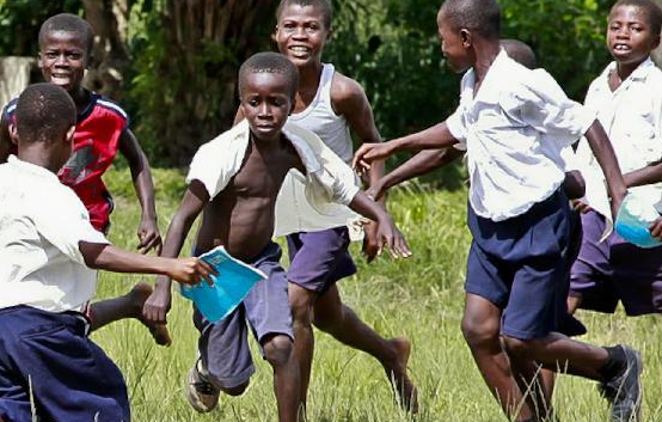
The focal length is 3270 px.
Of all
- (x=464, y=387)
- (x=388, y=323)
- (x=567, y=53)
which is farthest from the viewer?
(x=567, y=53)

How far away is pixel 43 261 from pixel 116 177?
18488 mm

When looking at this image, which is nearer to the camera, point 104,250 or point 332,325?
point 104,250

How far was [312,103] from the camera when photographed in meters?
13.5

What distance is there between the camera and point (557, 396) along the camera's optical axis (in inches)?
573

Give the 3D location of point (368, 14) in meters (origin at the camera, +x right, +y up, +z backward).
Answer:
(0.35, 1.85, -30.78)

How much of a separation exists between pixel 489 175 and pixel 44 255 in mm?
2722

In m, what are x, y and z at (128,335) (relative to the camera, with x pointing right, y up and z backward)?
(-0.99, -0.61, -15.95)

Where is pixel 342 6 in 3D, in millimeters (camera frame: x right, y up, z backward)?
(108, 1937, -30985)

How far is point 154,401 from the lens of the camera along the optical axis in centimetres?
1379

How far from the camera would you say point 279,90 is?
12.1m

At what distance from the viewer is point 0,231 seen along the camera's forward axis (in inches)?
392

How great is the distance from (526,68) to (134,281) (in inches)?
270

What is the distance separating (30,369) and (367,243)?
3.03 m

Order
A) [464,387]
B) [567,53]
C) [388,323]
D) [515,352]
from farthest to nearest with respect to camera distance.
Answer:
[567,53], [388,323], [464,387], [515,352]

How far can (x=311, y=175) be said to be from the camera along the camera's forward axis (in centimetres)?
1259

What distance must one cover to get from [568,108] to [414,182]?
14.5 metres

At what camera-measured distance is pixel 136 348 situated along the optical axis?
15.5 metres

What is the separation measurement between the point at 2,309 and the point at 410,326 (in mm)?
7739

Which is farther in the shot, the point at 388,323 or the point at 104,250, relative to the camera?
the point at 388,323

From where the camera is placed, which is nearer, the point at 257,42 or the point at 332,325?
the point at 332,325

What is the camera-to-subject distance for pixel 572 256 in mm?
12590

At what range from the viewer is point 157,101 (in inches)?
1164
